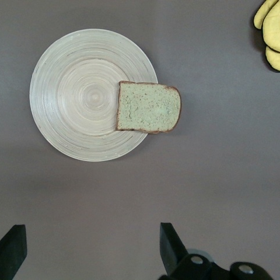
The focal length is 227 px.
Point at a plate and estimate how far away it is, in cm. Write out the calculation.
Position in the image: (77, 116)
Opposite edges: (78, 159), (104, 30)
Apparent span = √((104 − 78)² + (159 − 30)²) = 132 px
Actual span ≈ 30.6 cm
Depth = focal length × actual span ÷ apparent span = 227 × 30.6 ÷ 132 = 52.6 cm
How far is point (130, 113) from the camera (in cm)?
51.8
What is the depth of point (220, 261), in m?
0.606
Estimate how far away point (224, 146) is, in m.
0.560
